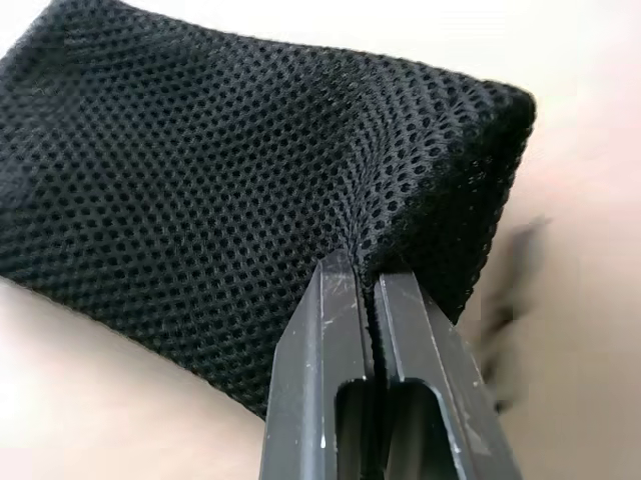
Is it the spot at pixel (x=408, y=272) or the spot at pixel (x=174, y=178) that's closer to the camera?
the spot at pixel (x=408, y=272)
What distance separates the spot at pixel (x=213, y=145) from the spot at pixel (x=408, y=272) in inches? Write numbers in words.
three inches
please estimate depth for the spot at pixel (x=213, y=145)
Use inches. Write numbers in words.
four inches
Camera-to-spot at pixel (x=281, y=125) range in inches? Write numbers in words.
four inches
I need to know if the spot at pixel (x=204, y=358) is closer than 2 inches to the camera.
no
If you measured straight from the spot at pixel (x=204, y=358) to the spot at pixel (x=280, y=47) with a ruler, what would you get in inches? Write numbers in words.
three inches
